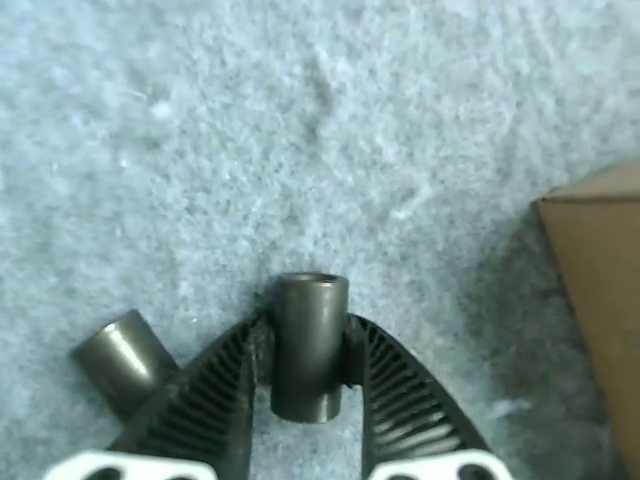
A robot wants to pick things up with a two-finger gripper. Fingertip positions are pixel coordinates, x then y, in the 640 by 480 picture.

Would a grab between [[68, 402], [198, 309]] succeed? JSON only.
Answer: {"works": true}

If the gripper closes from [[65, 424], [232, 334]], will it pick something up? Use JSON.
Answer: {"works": true}

